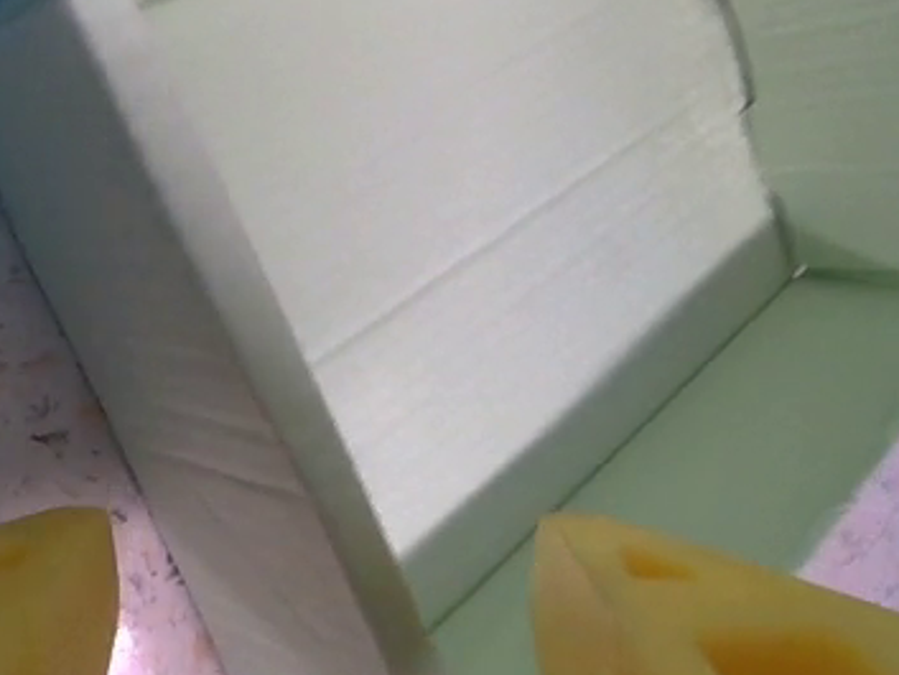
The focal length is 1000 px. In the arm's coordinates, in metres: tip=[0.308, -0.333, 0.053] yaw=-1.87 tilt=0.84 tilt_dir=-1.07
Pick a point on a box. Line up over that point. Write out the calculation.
Box: at (482, 159)
Where the gripper would land: (324, 561)
Offset right in the image ≈ 0.058 m
Offset up in the image ≈ 0.046 m
Image right, in the arm's axes = (cos(yaw), sin(yaw)) = (cos(-1.87), sin(-1.87)) = (-0.295, -0.956)
Image up, in the arm's axes = (-sin(yaw), cos(yaw)) = (0.956, -0.295)
Move = offset right · image right + offset up · image up = 0.058 · (-0.295, -0.956) + 0.046 · (0.956, -0.295) = (0.027, -0.069) m
New position = tip + move = (0.308, -0.333) + (0.027, -0.069) = (0.335, -0.402) m
Distance to move = √(0.027² + (-0.069)²) = 0.074 m
Already lined up (within 0.02 m)? 0.074 ≥ 0.02, so no
